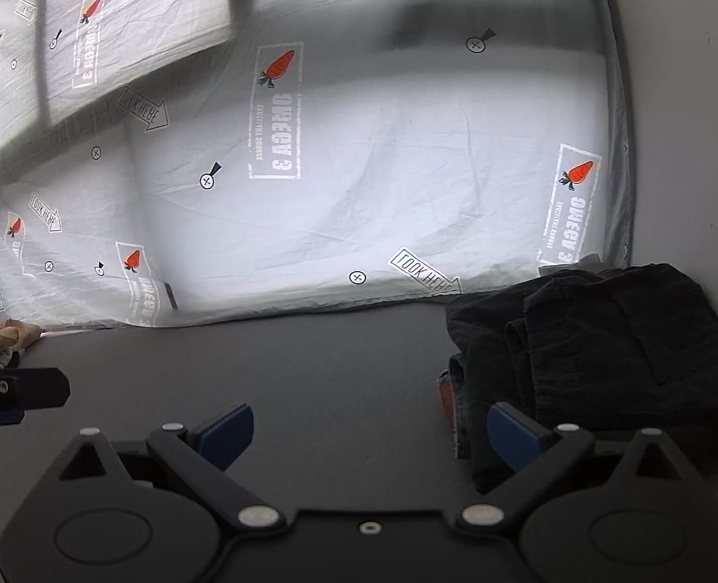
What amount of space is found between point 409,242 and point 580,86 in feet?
1.310

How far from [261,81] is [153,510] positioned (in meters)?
0.614

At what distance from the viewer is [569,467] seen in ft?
0.214

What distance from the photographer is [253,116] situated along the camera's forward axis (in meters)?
0.552

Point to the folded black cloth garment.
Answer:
[623, 351]

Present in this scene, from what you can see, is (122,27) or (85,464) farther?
(122,27)

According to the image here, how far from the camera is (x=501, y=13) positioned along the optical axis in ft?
1.448

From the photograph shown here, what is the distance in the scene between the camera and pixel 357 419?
1.597 ft

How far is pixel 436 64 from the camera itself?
494 mm

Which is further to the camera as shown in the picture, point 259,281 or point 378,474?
point 259,281

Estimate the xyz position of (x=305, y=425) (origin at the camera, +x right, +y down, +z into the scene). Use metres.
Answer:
(-0.074, 0.179, 0.491)

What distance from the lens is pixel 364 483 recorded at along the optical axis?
0.389 metres

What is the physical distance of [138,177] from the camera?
625 mm

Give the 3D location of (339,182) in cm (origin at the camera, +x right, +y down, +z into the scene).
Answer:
(-3.2, -17.6, 59.7)

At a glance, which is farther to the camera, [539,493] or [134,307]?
[134,307]

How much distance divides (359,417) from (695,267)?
47.5 centimetres

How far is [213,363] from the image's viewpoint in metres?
0.656

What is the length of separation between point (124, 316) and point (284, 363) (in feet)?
1.501
